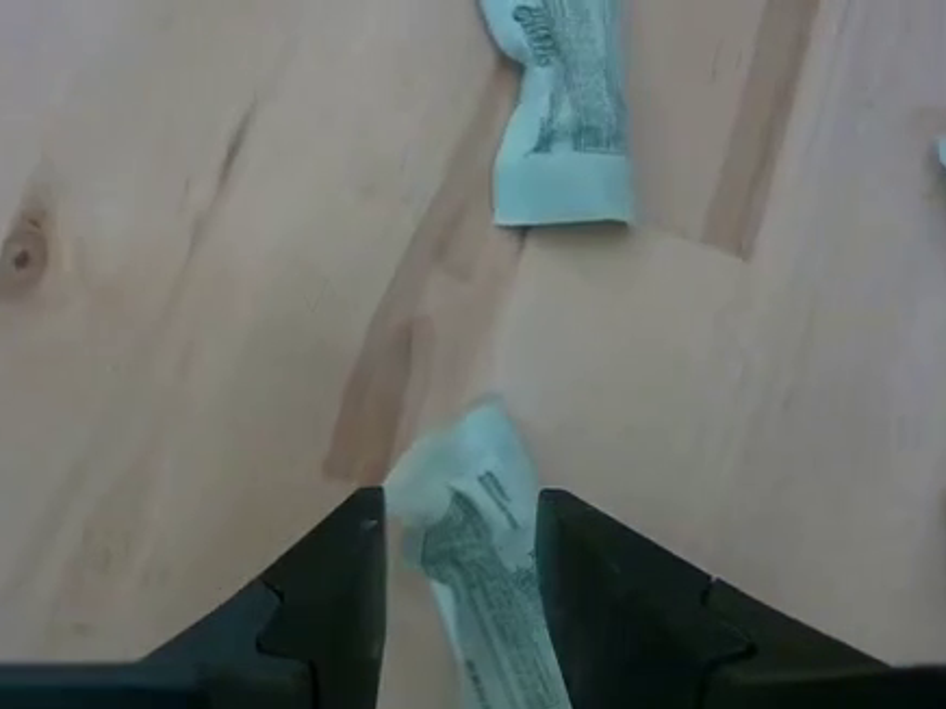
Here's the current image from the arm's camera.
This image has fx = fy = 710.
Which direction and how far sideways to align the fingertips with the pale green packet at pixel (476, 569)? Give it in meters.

right 0.003

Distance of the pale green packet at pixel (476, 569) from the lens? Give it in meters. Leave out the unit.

0.123

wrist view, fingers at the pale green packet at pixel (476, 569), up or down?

down

